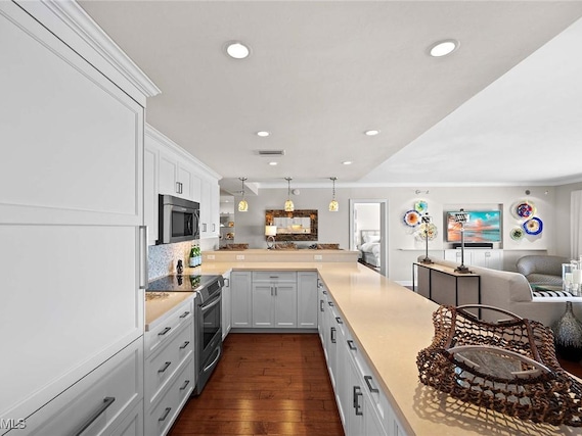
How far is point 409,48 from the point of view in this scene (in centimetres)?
133

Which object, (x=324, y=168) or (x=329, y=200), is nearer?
(x=324, y=168)

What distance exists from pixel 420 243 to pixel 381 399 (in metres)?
6.77

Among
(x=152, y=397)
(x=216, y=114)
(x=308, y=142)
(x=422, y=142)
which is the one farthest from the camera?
(x=422, y=142)

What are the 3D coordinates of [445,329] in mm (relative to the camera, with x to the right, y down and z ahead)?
(583, 422, 1109)

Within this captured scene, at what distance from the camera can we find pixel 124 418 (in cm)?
137

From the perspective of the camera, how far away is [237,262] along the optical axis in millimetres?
4550

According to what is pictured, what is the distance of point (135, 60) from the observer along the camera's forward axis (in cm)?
138

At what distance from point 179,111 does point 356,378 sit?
202cm

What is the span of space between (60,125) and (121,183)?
385 millimetres

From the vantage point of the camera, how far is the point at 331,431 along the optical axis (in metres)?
2.04

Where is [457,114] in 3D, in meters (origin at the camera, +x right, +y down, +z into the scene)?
(1.63, -1.01, 2.87)

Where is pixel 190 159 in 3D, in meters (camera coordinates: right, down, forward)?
(-1.17, -0.68, 3.32)

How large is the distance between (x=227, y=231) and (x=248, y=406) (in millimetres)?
5202

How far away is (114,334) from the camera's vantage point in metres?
1.28

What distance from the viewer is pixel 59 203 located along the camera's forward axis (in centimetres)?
99

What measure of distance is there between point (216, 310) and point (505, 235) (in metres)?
7.46

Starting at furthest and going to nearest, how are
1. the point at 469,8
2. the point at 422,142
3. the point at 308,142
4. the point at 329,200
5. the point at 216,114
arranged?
1. the point at 329,200
2. the point at 422,142
3. the point at 308,142
4. the point at 216,114
5. the point at 469,8

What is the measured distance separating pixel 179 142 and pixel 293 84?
5.11 ft

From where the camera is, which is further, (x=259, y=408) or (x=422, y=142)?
(x=422, y=142)

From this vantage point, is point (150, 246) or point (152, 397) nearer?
point (152, 397)

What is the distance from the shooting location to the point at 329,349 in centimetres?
263

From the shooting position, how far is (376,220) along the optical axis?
35.8 feet
